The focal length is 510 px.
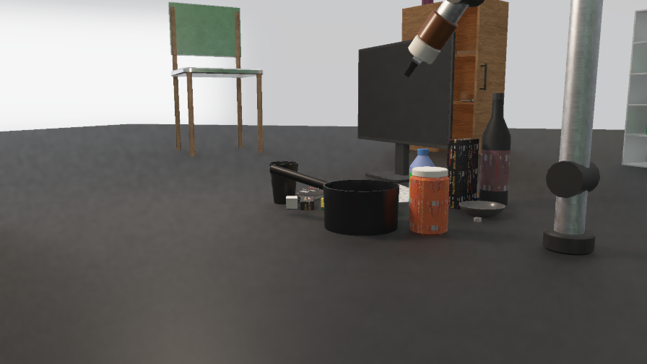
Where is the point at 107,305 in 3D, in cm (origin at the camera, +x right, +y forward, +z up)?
(-29.9, 71.1, -17.2)

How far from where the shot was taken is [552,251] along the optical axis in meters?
0.961

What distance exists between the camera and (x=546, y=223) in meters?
1.185

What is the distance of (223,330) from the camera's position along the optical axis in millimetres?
633

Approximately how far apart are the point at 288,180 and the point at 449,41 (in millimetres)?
682

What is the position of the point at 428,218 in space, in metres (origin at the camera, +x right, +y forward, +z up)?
(0.218, 1.065, -0.076)

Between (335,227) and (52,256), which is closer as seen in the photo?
(52,256)

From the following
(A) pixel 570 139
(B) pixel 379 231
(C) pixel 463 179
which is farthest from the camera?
(C) pixel 463 179

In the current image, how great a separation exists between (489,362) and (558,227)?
0.500 meters

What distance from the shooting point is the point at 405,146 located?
188.1cm

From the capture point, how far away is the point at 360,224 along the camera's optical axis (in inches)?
42.35

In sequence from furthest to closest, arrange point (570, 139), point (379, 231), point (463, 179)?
1. point (463, 179)
2. point (379, 231)
3. point (570, 139)

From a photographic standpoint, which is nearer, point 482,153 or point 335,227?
point 335,227

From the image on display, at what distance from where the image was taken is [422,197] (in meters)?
1.064

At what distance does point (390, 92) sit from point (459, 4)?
2.654 ft

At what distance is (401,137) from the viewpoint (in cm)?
186.8

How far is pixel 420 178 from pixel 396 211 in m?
0.099

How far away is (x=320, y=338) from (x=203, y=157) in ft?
6.994

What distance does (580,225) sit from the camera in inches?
37.23

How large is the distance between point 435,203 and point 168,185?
3.339 feet

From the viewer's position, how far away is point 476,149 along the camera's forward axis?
1.372m

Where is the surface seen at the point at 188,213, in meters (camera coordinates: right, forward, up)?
(-0.343, 1.306, -0.080)
